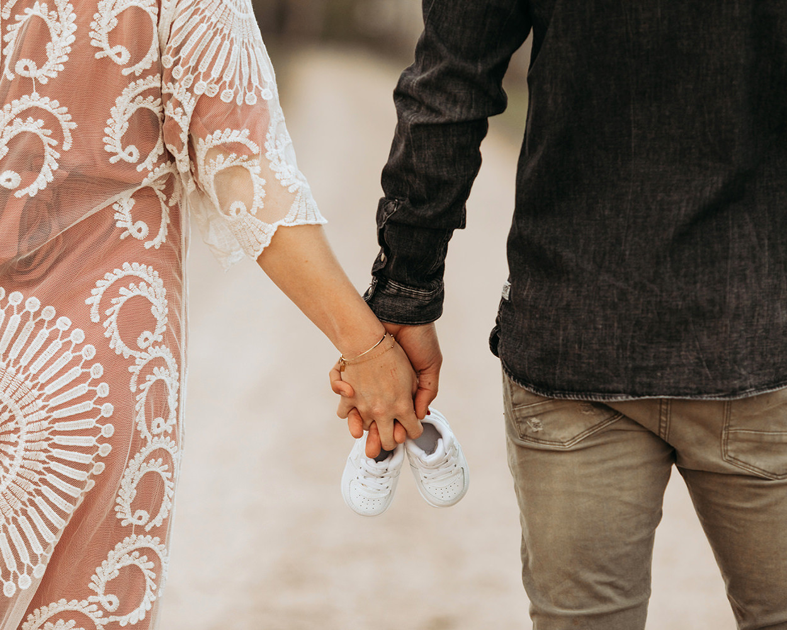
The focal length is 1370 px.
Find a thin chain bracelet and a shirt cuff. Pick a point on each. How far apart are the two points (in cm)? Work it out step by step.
Thin chain bracelet: at (368, 353), depth ≈ 137.8 cm
Shirt cuff: at (405, 302), depth ≈ 142.3 cm
Difference in the image plane ≈ 6.4 cm
Depth difference = 142.3 - 137.8 = 4.5 cm
Straight-line distance = √(difference in the image plane² + depth difference²) = √(6.4² + 4.5²) = 7.8 cm
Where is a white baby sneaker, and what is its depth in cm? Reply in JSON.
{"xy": [437, 462], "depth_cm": 156.5}
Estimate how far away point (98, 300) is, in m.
1.186
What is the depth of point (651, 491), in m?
1.266
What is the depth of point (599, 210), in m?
1.214
